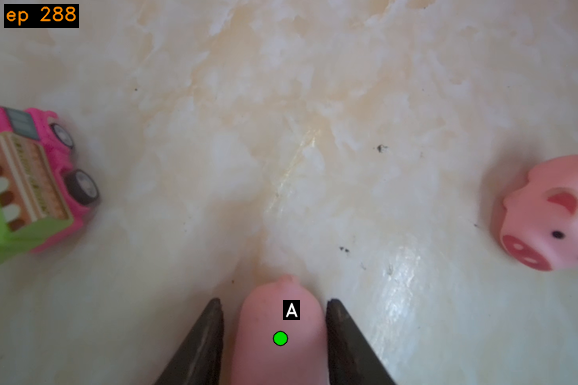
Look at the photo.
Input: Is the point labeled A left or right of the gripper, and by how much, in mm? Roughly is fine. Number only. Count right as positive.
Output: 2
